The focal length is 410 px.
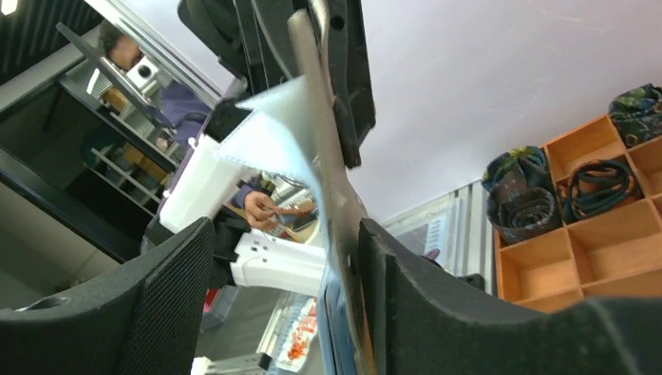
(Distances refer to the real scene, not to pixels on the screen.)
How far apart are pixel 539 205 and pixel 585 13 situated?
0.813 feet

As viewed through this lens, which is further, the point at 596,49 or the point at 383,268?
the point at 596,49

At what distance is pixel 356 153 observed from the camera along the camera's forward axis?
179 mm

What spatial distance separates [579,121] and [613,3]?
171mm

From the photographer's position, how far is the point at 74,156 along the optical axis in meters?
4.25

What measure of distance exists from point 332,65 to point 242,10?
0.07 metres

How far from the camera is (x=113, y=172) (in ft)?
14.75

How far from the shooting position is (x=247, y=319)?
3.16 metres

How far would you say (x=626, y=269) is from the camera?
0.46m

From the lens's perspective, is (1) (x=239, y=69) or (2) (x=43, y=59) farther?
(2) (x=43, y=59)

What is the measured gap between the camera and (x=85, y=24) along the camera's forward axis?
4009mm

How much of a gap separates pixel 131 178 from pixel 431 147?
14.742 ft

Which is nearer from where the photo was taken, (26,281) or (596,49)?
(596,49)

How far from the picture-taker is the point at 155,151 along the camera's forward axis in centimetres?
443.7

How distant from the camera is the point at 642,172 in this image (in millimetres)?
506

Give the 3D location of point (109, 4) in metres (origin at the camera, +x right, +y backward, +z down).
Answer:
(-0.395, -0.690, -0.328)

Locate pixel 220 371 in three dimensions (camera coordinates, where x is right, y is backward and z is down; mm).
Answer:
(-263, -967, 438)

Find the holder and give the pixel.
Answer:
(322, 166)
